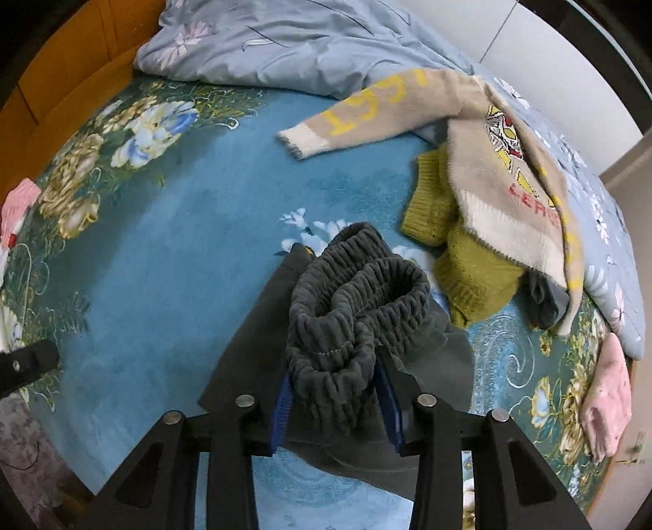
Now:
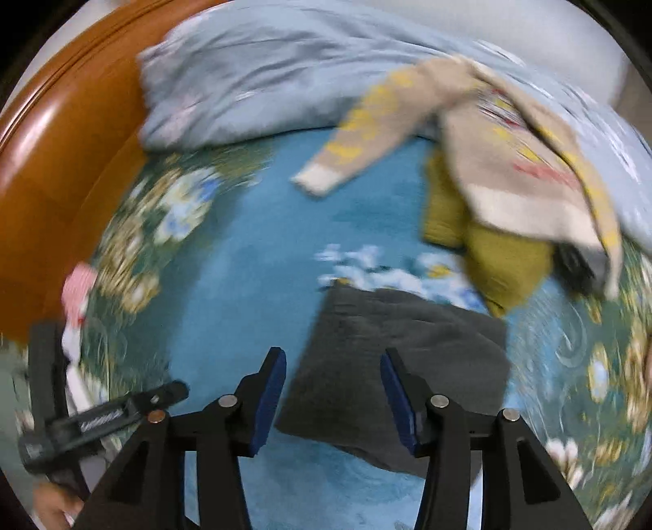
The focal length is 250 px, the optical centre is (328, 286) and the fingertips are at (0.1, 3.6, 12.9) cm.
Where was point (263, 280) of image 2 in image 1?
[214, 230]
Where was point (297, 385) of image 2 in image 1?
[229, 356]
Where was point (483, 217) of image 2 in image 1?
[471, 226]
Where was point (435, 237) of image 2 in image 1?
[412, 230]
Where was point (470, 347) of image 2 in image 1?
[438, 350]
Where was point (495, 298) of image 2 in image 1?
[460, 306]
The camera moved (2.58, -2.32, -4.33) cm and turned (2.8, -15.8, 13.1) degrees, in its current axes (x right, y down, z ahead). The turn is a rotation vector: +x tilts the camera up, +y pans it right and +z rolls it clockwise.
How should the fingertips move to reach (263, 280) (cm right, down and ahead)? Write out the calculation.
Same point in image 1: (214, 230)
Lens distortion: too large to triangulate
Estimated depth ≈ 36.7 cm
Right of the camera ≈ -9.8 cm
Down from the camera ≈ -0.9 cm
Offset = (right, down, depth) − fingertips = (-9.8, -0.9, 36.7) − (0.1, 3.6, 12.9) = (-9.9, -4.5, 23.8) cm
Would the fingertips close on that exact spot? no
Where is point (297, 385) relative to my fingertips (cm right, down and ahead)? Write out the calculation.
Same point in image 1: (229, 356)
Lens distortion: too large to triangulate
Estimated depth ≈ 29.2 cm
Right of the camera ≈ -3.9 cm
Down from the camera ≈ 12.3 cm
Offset = (right, down, depth) − fingertips = (-3.9, 12.3, 29.2) − (0.1, 3.6, 12.9) = (-4.0, 8.7, 16.3) cm
Would the fingertips close on that exact spot? no
